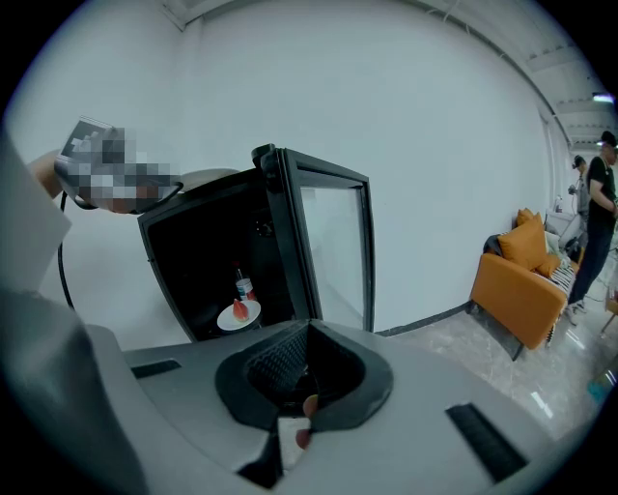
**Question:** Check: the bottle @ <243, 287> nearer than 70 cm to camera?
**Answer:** Yes.

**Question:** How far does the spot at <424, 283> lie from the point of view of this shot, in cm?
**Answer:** 70.3 cm.

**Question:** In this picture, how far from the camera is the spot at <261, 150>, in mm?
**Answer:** 164 mm.

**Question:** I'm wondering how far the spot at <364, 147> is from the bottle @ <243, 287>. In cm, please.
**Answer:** 76.5 cm.

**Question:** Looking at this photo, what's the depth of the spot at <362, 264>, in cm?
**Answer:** 50.4 cm.

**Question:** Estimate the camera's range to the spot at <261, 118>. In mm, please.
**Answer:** 489 mm.

